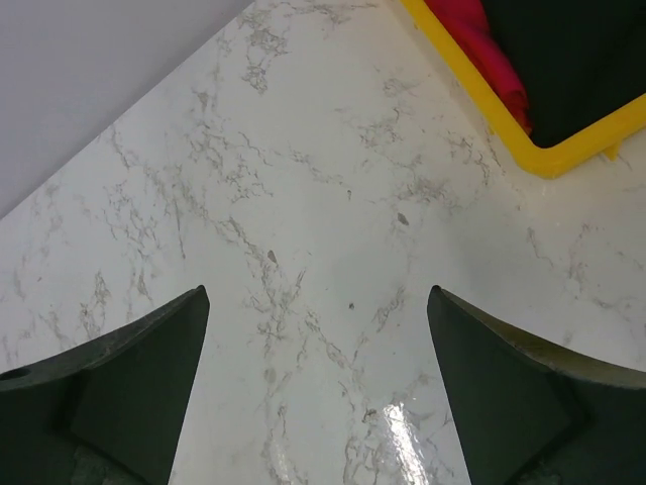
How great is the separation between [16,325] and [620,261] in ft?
2.41

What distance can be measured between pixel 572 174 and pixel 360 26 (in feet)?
0.79

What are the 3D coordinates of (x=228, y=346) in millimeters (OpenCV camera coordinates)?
(-88, 97, 372)

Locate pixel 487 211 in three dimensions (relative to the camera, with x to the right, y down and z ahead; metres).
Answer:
(0.119, -0.023, 0.281)

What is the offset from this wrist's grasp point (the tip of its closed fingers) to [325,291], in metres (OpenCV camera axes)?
(0.006, 0.020, 0.184)

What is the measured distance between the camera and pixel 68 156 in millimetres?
617

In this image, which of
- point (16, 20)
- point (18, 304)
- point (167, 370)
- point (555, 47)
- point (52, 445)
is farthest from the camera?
point (18, 304)

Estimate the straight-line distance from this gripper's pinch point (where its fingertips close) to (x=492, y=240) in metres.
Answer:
0.18

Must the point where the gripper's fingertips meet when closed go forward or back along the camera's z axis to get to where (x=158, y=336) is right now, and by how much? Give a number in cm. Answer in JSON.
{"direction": "back", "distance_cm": 4.3}

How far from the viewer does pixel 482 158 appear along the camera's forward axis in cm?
29.1

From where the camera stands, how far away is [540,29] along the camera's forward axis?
0.24 metres

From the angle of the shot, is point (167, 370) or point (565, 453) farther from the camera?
point (167, 370)

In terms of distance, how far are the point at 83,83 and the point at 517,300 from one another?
1.874 feet

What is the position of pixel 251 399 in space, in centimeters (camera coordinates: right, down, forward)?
(-6.1, 13.7, 34.5)

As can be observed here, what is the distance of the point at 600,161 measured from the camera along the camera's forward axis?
0.828 feet

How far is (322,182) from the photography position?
0.36 metres

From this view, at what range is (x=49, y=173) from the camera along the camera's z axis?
63.9cm

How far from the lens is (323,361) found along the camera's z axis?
1.048 feet

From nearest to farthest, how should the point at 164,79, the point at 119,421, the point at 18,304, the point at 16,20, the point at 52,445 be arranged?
the point at 52,445, the point at 119,421, the point at 16,20, the point at 164,79, the point at 18,304

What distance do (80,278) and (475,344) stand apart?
558 mm

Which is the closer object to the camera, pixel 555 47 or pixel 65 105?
pixel 555 47

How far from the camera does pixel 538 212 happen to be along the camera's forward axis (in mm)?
264

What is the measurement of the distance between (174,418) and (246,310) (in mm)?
255

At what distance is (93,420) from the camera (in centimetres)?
7.6

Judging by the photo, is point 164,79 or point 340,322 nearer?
point 340,322

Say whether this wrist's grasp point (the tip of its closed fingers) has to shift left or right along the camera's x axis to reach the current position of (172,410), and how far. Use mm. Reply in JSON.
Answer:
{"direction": "left", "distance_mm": 42}

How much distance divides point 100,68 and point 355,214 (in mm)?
411
